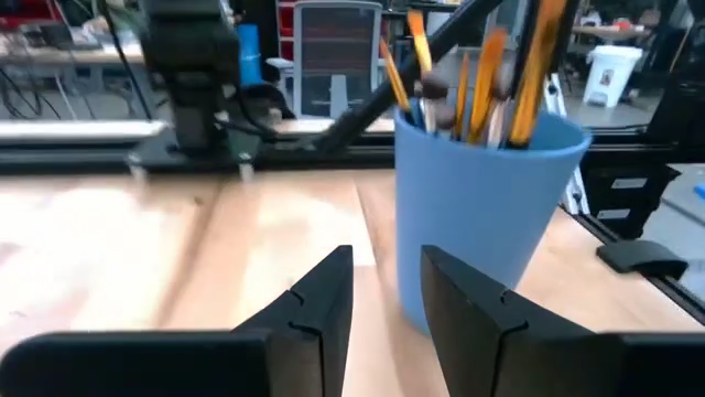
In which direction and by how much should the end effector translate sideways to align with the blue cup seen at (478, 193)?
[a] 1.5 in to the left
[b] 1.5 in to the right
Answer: [b] 1.5 in to the right
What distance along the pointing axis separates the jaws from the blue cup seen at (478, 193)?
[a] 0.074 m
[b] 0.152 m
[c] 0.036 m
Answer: [c] 0.036 m
